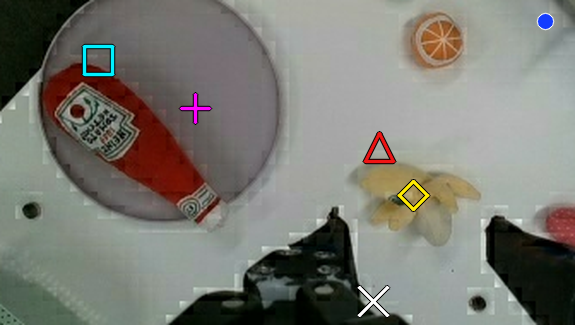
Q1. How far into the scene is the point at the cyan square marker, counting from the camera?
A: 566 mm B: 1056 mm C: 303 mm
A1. A

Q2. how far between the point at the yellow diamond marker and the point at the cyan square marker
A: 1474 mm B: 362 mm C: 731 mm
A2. B

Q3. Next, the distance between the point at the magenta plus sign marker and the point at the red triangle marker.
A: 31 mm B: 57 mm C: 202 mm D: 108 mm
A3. C

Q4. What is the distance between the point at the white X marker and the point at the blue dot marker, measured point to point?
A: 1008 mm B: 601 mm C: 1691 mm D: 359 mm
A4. D

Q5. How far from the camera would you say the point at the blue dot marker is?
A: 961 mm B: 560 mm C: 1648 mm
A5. B

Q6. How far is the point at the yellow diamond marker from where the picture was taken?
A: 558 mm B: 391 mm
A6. A

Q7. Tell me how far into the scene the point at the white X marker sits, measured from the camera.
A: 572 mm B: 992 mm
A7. A

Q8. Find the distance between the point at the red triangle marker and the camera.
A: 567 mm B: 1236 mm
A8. A

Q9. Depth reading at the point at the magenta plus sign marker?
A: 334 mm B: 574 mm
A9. B

